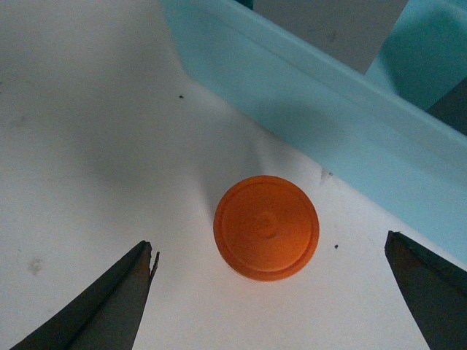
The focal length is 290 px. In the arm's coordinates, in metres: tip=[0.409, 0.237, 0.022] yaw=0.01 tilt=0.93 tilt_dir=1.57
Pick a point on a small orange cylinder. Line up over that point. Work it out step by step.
Small orange cylinder: at (266, 227)
Where the gripper would land: (251, 254)
Gap right in the picture ~ 0.006 m
Gap up in the picture ~ 0.011 m
Picture right, in the arm's axes = (cos(yaw), sin(yaw)) = (cos(0.01), sin(0.01)) = (1.000, 0.010)
Picture up, in the arm's axes = (-sin(yaw), cos(yaw)) = (-0.010, 1.000)
Move = gap right * picture right + gap up * picture up = 0.006 * (1.000, 0.010) + 0.011 * (-0.010, 1.000) = (0.006, 0.011) m
Target = tip + move = (0.409, 0.237) + (0.006, 0.011) = (0.415, 0.248) m
Length of the move = sqrt(0.006**2 + 0.011**2) = 0.013 m
Lined up before the move (within 0.02 m)? 0.013 < 0.02, so yes
